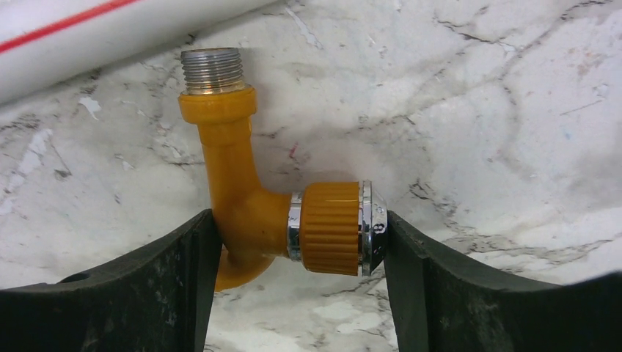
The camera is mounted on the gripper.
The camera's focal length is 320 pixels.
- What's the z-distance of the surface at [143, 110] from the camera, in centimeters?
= 13.0
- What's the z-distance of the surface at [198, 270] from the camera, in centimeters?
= 11.3
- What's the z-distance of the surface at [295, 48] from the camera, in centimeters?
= 12.2
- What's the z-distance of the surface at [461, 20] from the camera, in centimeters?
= 12.0
